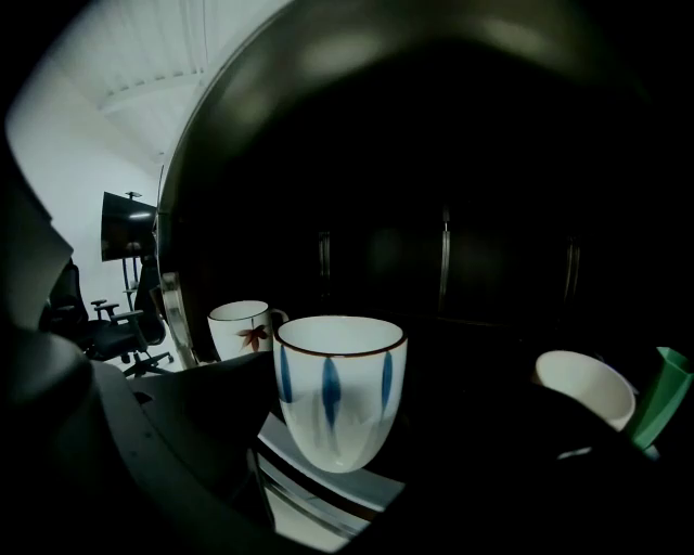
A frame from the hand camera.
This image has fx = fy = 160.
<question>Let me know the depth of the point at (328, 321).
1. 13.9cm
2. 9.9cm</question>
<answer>2</answer>
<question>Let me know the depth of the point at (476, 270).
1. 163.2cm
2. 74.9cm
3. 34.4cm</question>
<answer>3</answer>
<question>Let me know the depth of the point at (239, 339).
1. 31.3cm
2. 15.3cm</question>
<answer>2</answer>
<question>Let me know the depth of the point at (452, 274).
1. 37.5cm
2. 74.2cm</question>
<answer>1</answer>
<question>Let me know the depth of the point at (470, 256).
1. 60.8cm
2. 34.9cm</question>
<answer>2</answer>
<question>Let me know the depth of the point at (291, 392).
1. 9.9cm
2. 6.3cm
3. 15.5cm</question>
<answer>2</answer>
